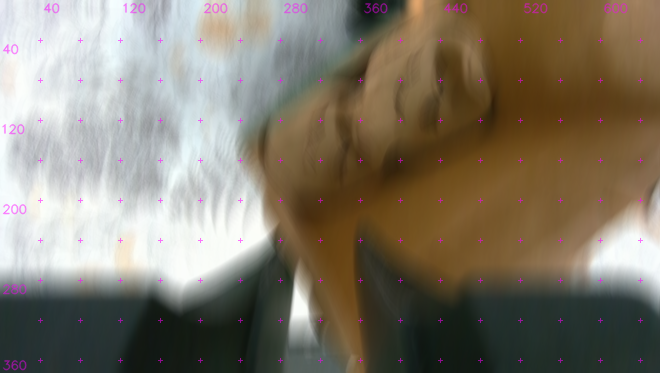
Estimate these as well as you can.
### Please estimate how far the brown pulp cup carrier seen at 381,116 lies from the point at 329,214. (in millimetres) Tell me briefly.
They're about 104 mm apart.

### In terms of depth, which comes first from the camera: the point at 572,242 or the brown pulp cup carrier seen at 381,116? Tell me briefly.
The point at 572,242 is closer.

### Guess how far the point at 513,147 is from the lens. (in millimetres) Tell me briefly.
It's 261 mm away.

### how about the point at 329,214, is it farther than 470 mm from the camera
nope

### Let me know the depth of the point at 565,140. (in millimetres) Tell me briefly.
It's roughly 228 mm from the lens.

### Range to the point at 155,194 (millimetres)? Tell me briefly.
I'd estimate 346 mm.

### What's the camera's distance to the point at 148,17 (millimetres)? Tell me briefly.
323 mm from the camera.

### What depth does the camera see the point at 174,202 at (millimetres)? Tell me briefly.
The camera is 352 mm from the point at 174,202.

